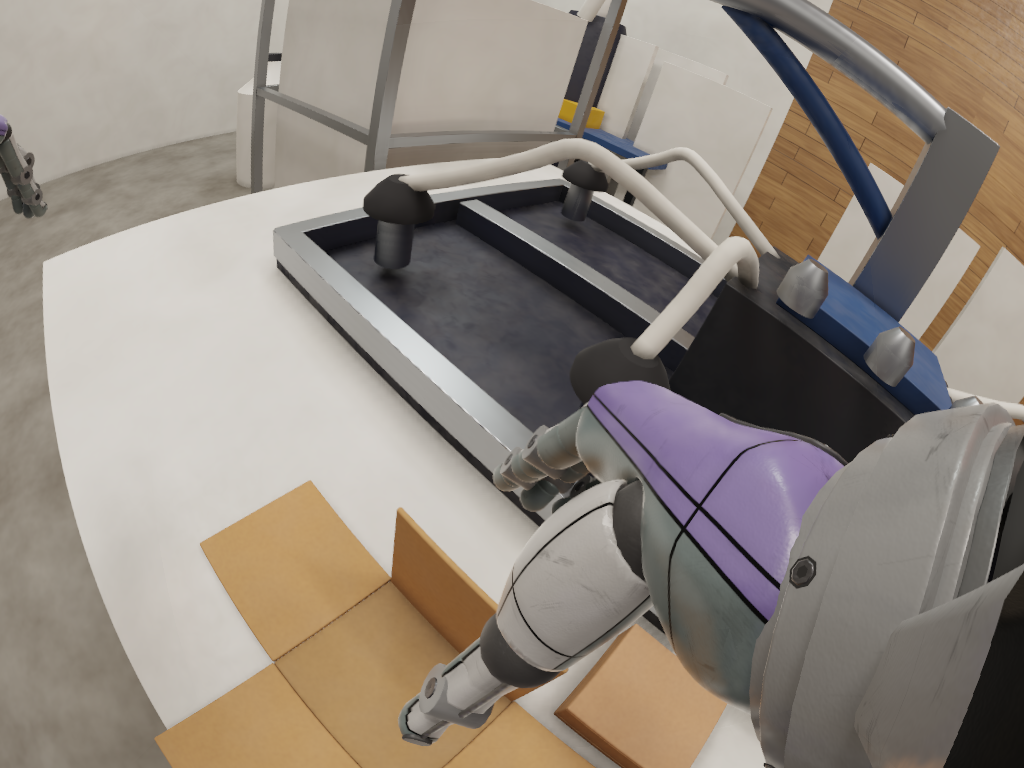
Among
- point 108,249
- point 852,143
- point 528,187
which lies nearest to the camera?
point 852,143

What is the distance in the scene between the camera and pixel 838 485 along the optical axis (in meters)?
0.049

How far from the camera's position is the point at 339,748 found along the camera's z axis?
27.5 cm

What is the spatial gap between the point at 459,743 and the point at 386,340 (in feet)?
1.424

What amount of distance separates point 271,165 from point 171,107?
1.716m

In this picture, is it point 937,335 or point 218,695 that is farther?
point 937,335

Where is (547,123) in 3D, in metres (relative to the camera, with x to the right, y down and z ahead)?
(0.154, -1.132, 1.803)

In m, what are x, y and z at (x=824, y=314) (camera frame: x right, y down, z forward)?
(0.360, -0.080, 0.449)

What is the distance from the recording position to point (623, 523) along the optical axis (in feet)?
0.277

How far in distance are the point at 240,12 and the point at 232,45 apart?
1.045 ft

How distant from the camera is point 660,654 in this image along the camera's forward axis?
0.368 meters

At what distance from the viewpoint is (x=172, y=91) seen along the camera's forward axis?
2.682 metres

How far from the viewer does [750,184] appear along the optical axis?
3241mm

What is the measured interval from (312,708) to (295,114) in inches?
80.60

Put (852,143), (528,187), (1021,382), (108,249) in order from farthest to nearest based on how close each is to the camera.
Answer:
1. (1021,382)
2. (528,187)
3. (108,249)
4. (852,143)

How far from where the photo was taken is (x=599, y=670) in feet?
1.144

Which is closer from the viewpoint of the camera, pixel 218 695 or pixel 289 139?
pixel 218 695

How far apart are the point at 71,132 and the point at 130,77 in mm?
667

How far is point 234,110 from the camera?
327.6cm

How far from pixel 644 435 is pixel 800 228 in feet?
13.103

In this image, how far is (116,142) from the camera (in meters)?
2.555

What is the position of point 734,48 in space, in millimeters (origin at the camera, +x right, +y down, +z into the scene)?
(1799, -2712, 2773)

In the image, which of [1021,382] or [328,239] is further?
[1021,382]
